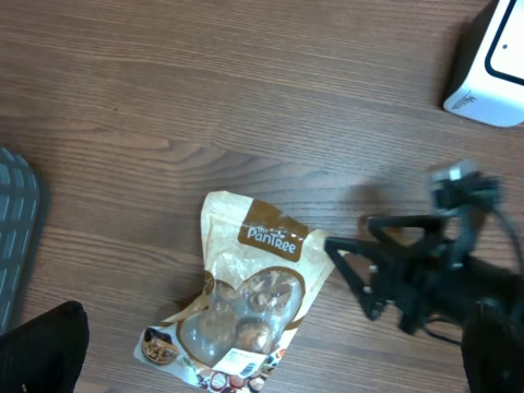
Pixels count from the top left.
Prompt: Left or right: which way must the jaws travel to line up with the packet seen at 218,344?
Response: Left.

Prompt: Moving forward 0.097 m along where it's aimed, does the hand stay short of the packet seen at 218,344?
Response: Yes.

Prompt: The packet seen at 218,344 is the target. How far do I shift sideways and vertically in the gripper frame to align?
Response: 0.050 m to the left, then 0.207 m down.

